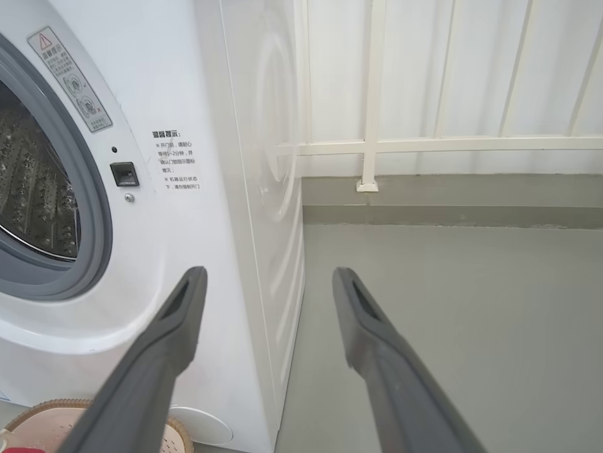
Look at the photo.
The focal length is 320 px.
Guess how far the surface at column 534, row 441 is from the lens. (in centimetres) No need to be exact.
51

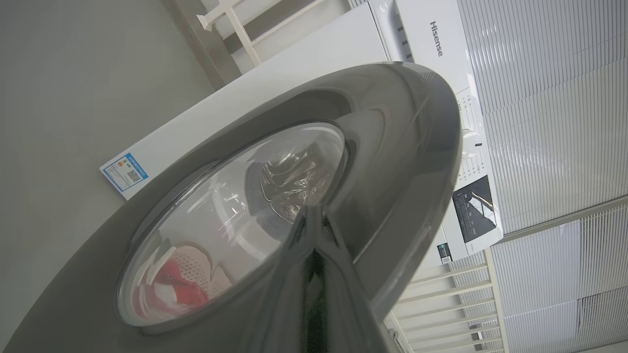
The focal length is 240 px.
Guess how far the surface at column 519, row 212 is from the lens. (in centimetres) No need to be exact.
150

